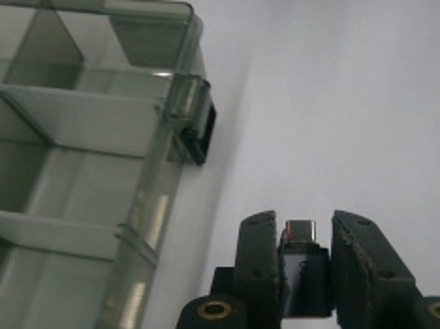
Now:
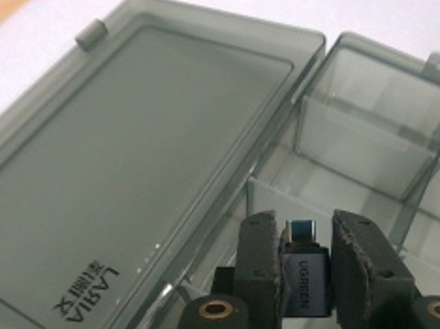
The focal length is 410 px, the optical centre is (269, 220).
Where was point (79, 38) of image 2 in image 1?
out of view
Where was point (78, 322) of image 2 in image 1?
out of view
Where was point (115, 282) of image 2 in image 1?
out of view
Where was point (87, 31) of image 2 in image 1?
out of view
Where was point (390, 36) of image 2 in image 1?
out of view
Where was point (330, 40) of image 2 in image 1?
out of view
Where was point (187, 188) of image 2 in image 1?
out of view
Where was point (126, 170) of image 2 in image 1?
out of view
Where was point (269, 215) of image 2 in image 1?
on the gripper
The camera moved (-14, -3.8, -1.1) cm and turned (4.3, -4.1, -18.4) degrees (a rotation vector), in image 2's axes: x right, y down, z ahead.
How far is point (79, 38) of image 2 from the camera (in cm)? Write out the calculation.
In image 1: out of view, so can't triangulate
Depth by eye ~ 23.7 cm
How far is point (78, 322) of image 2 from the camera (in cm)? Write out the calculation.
In image 1: out of view, so can't triangulate
Depth by eye ~ 16.2 cm
